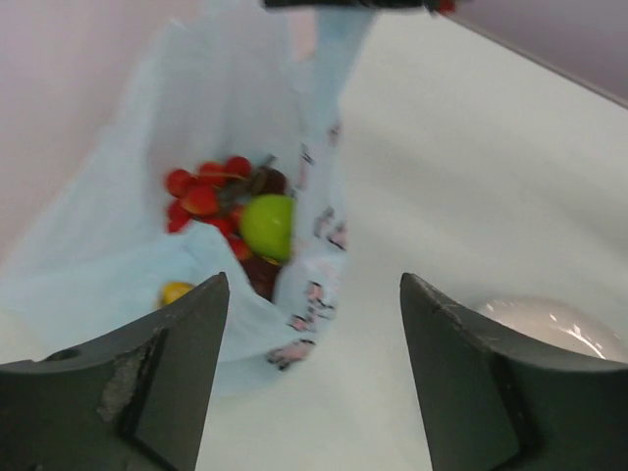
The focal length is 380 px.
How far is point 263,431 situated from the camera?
392 millimetres

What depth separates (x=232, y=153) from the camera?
1.883ft

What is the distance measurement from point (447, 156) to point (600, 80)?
13.43 inches

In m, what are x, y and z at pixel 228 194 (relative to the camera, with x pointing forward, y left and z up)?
(0.472, 0.107, 0.047)

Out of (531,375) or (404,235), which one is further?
(404,235)

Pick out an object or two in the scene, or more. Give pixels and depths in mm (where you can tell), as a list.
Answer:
- grapes [201, 196]: 447 mm
- dark maroon fruit [259, 275]: 437 mm
- yellow fruit [175, 291]
- bag [88, 255]: 507 mm
- green apple [267, 226]: 425 mm

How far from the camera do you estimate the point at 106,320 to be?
462mm

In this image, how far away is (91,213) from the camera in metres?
0.53

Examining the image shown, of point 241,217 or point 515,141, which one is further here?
point 515,141

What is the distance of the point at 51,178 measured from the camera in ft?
1.56

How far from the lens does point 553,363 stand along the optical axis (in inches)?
2.56

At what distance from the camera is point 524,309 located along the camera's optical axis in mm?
440

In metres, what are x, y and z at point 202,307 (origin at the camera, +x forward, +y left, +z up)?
(0.119, 0.035, -0.023)

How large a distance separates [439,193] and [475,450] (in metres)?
0.47

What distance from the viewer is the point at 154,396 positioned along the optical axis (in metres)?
0.08

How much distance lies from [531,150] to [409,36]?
295mm

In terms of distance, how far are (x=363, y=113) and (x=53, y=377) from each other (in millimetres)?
586

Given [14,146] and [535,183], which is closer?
[14,146]
